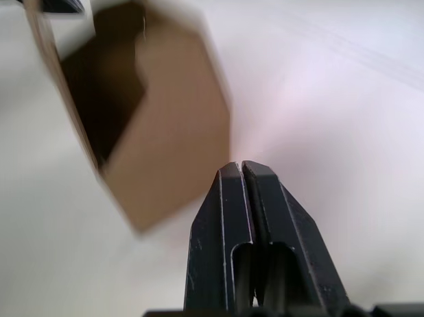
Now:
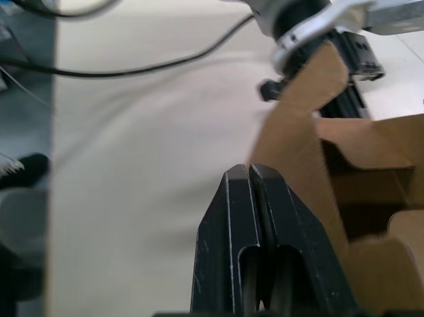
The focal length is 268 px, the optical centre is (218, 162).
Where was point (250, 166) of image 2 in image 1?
on the gripper
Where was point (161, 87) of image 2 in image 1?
out of view
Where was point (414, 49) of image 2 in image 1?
out of view
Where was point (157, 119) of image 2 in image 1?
out of view
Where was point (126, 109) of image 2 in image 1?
out of view
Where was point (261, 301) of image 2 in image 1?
on the gripper
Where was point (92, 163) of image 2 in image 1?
out of view
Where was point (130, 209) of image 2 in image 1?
out of view
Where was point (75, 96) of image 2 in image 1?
out of view
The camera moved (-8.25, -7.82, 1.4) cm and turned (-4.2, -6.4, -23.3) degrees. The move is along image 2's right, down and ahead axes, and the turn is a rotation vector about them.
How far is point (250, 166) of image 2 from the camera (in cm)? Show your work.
Same point in image 1: it moves with the camera, so can't triangulate
Estimated depth ≈ 8.4 cm
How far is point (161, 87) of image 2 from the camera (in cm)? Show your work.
Same point in image 1: out of view, so can't triangulate
Estimated depth ≈ 23.6 cm
